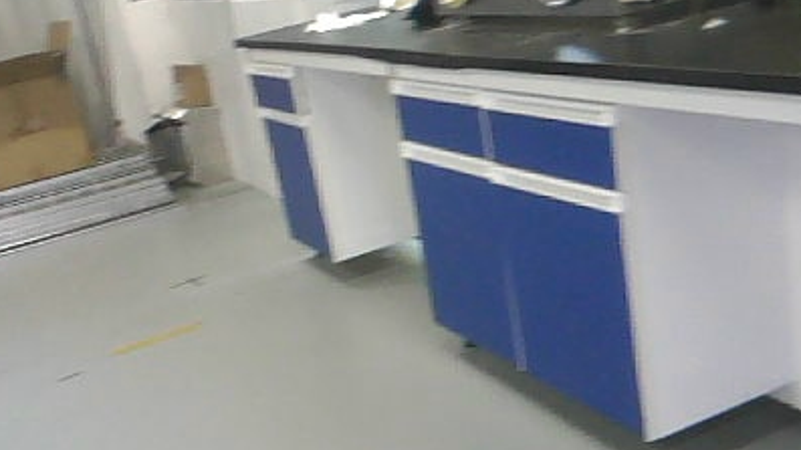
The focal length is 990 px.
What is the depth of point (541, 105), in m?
1.719
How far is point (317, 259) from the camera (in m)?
3.323
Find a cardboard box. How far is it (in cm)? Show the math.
Pixel: (15, 109)
Endpoints: (8, 60), (39, 179)
Apparent span = √((39 - 8)² + (179 - 60)²) = 123 px
Actual span ≈ 53.3 cm
Depth = focal length × actual span / apparent span = 990 × 53.3 / 123 = 429.0 cm
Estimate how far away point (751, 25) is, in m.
1.530
